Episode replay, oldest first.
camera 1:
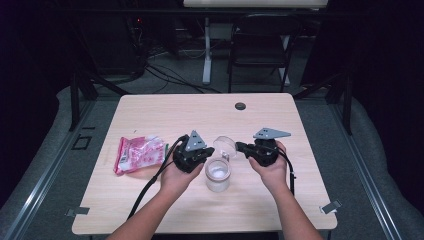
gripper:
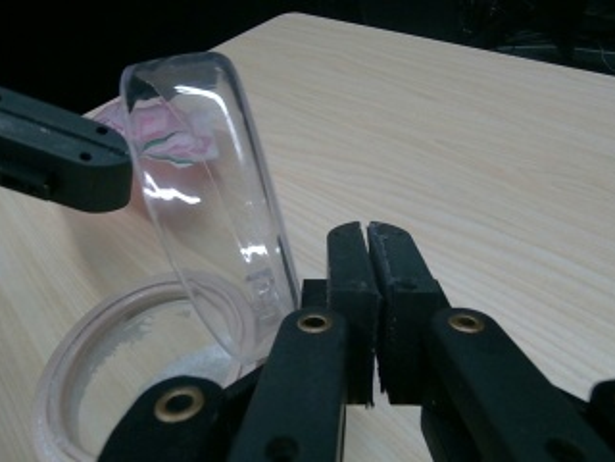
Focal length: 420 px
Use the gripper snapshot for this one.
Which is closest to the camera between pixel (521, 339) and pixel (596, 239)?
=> Going with pixel (521, 339).
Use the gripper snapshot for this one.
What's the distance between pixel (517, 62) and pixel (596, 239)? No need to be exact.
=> roughly 246 millimeters
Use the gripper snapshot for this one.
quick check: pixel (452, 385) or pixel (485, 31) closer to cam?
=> Pixel (452, 385), by the look of it.
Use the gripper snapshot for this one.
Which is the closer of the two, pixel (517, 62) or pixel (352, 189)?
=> Pixel (352, 189), by the look of it.
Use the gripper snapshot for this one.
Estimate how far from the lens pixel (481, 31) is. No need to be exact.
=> I'd say 1612 millimeters.
